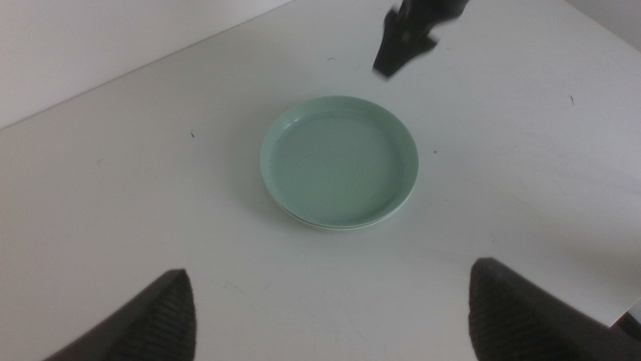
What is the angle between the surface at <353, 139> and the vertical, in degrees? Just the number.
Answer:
90
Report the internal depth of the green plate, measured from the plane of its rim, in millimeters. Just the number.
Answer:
14
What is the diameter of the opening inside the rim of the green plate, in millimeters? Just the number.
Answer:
178
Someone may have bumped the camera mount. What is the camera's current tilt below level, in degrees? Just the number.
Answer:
58
